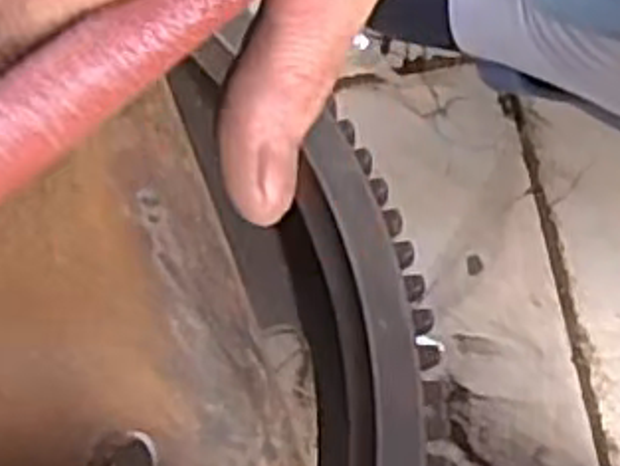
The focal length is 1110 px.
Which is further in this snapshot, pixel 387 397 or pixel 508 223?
pixel 508 223

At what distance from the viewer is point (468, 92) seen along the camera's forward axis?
2.117ft

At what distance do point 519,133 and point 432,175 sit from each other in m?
0.06

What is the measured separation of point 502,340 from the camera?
0.61m

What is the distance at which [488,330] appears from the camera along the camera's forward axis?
1.992ft

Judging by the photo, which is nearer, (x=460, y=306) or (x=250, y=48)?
(x=250, y=48)

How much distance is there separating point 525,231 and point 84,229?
0.45 metres

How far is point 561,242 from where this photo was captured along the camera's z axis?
623mm

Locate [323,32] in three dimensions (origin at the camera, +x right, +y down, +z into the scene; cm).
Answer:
(0.3, -3.8, 20.9)

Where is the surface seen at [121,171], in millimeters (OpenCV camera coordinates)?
(-35, -11, 205)

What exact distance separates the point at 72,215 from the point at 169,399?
0.134ft

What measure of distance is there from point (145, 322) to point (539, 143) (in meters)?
0.48

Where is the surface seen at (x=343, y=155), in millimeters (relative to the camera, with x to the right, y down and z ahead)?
(8, -19, 269)

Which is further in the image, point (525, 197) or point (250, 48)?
point (525, 197)

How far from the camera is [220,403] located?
0.19m

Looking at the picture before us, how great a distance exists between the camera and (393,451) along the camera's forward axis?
0.832 ft

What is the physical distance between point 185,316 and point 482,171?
1.504 ft

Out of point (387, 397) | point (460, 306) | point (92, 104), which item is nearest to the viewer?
point (92, 104)

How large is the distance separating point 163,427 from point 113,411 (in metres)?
0.01

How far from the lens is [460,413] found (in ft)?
1.95

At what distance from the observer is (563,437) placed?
59.0 cm

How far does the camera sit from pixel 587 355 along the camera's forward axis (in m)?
0.60

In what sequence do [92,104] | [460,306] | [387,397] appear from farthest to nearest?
[460,306]
[387,397]
[92,104]
